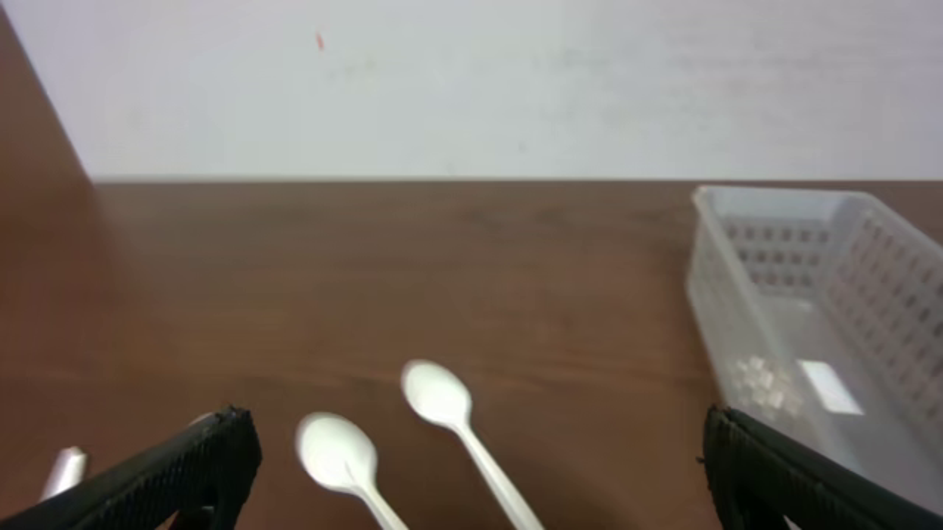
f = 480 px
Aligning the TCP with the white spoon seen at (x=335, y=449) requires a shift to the left.
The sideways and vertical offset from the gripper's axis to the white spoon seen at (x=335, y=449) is 8.1 cm left and 14.7 cm down.
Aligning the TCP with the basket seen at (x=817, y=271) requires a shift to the right.
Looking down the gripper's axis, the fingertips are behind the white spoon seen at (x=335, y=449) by 13.2 cm.
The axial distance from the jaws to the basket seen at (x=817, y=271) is 25.7 cm.
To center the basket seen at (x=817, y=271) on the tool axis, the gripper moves 26.3 cm right and 9.3 cm down.
